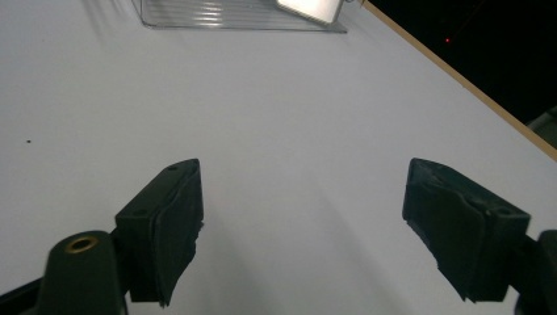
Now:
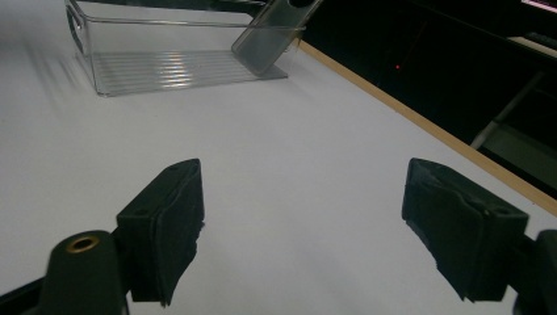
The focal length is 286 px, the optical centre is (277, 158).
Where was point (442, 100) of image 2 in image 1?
[491, 83]
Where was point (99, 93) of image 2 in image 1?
[144, 23]
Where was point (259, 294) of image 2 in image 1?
[317, 274]
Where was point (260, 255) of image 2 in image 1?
[318, 229]
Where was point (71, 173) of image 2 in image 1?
[115, 110]
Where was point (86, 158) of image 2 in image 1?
[130, 94]
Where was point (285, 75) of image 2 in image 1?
[344, 30]
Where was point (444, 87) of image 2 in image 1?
[498, 68]
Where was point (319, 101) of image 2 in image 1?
[381, 64]
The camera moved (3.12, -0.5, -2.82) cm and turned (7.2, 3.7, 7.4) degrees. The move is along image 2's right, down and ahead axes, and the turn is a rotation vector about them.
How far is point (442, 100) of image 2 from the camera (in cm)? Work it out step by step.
Match in image 1: (491, 83)
Lens distortion: small
Without the rotation = (491, 83) rotated by (-7.2, -3.7, -7.4) degrees = (450, 99)
Parallax in x = 450 − 442 = 8 px, too small to triangulate
Estimated depth ≈ 156.8 cm
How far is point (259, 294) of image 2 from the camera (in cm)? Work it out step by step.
Match in image 1: (317, 274)
Lens distortion: small
Without the rotation = (317, 274) rotated by (-7.2, -3.7, -7.4) degrees = (318, 312)
Parallax in x = 318 − 259 = 59 px
Pixels from centre = 318 − 277 = 41 px
Depth = (focal length × move right − pixels from centre × move ahead) ÷ parallax = (286 × 3.12 − 41 × (-2.82)) ÷ 59 = (892.32 − (-115.62)) ÷ 59 = 1007.94 ÷ 59 = 17.1 cm
